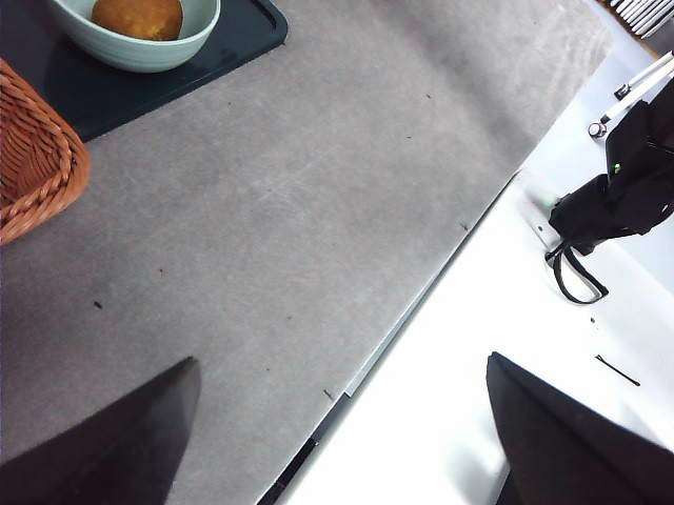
[request] Sorting detections by x ascending, would the wicker basket @ (45, 162) come before or after an object sitting exactly at the image centre?
[reply] Before
[request] The brownish-orange fruit @ (151, 20) lands on which side, right or left, if the image is flipped top-to-bottom?
[reply] Left
[request] If the robot shifts sideways to the camera's right, does it go away from or toward the teal-green bowl @ (127, 53)?
[reply] Away from
[request] To drag the wicker basket @ (45, 162) toward the middle of the image, which side of it do you hold, right or left?
[reply] Right
